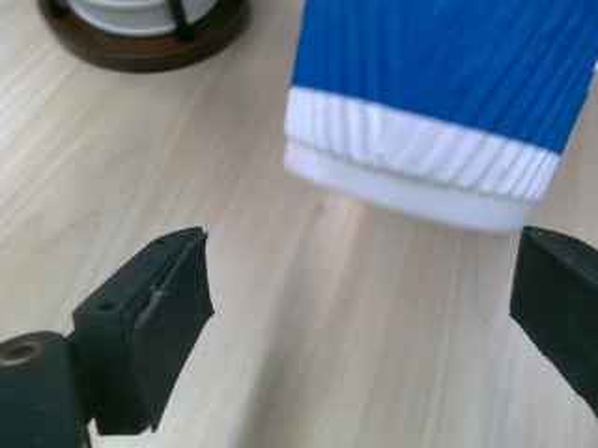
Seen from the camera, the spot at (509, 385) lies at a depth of 152 mm.
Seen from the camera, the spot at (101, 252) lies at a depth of 169 mm.
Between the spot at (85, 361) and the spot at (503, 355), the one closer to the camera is the spot at (85, 361).
